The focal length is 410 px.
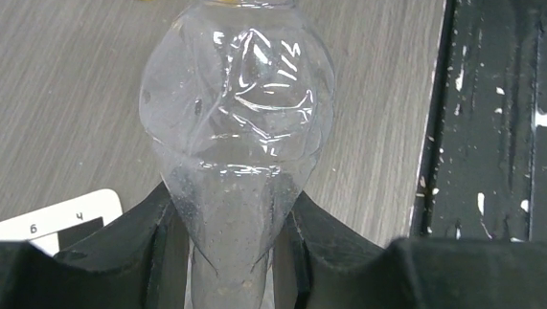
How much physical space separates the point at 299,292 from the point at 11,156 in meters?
0.342

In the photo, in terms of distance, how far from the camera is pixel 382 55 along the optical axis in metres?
0.338

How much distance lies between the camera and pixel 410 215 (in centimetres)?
29.6

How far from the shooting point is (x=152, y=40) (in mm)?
355

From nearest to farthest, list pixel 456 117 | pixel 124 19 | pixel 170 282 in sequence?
pixel 170 282
pixel 456 117
pixel 124 19

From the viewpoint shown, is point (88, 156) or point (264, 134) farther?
point (88, 156)

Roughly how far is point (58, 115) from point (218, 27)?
294 mm

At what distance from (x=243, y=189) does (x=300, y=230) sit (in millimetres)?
15

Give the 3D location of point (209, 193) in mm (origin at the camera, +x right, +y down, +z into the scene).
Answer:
(-15, 9, 94)

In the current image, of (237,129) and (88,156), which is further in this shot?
(88,156)

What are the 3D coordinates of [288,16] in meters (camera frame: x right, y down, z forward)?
(0.004, -0.034, 0.099)

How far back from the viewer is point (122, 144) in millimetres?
324

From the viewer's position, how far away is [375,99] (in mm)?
325

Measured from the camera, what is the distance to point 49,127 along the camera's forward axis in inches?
13.07

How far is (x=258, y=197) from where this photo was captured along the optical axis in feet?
0.314

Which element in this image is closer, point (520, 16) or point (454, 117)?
point (454, 117)

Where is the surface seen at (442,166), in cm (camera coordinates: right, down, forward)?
(11.8, 0.8, 30.5)

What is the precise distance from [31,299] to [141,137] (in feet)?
1.000

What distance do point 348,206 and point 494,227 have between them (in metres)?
0.095

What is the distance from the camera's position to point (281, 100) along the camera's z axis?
96mm

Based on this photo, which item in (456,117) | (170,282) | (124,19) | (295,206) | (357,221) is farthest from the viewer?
(124,19)

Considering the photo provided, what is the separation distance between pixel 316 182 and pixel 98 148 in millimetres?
175

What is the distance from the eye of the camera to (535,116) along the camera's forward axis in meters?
0.311
